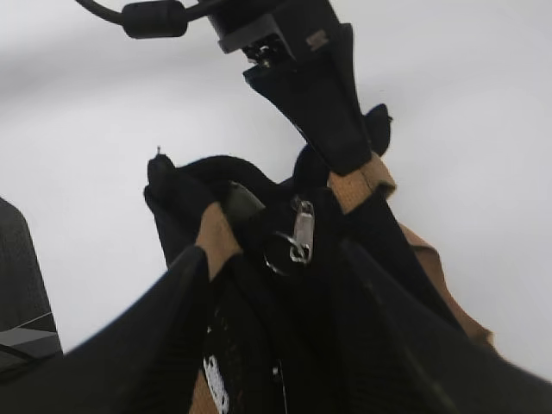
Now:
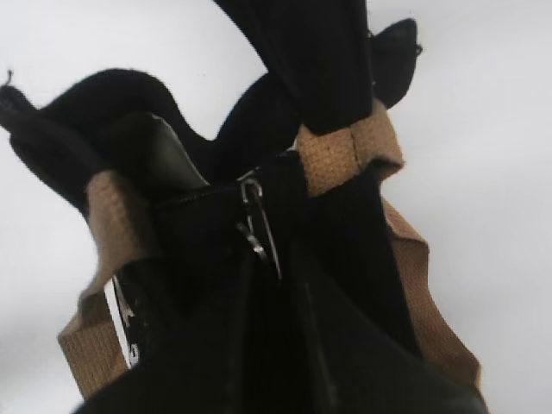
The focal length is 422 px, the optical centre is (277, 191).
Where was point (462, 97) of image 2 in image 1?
[438, 153]
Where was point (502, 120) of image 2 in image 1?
[473, 166]
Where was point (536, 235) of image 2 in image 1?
[518, 254]
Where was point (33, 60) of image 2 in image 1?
[101, 159]
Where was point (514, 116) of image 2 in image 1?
[482, 162]
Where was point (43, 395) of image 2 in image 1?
out of view
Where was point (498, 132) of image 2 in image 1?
[471, 176]
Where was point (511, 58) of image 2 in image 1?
[471, 119]
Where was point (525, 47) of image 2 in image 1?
[481, 109]
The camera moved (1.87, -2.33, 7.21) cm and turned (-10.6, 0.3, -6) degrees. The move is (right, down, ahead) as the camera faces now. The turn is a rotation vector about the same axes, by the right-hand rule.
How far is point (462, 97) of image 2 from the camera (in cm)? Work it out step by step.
Match in image 1: (438, 153)
Lens distortion: small
Corrected for the turn = (438, 153) rotated by (10.6, -0.3, 6) degrees = (448, 90)
Shift in x = 448 - 462 = -14 px
Pixels from centre = 448 - 277 = 171 px
Depth = (focal length · move right - pixels from centre · move ahead) / shift = (422 · 1.87 - 171 · 7.21) / (-14) = (789.14 - 1232.91) / (-14) = -443.77 / (-14) = 31.7 cm
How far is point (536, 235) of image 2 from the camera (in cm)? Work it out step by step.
Match in image 1: (518, 254)
Lens distortion: small
Corrected for the turn = (518, 254) rotated by (10.6, -0.3, 6) degrees = (508, 200)
Shift in y = 200 - 235 = -35 px
Pixels from centre = 200 - 191 = 9 px
Depth = (focal length · move down - pixels from centre · move ahead) / shift = (422 · (-2.33) - 9 · 7.21) / (-35) = (-983.26 - 64.89) / (-35) = -1048.15 / (-35) = 29.9 cm
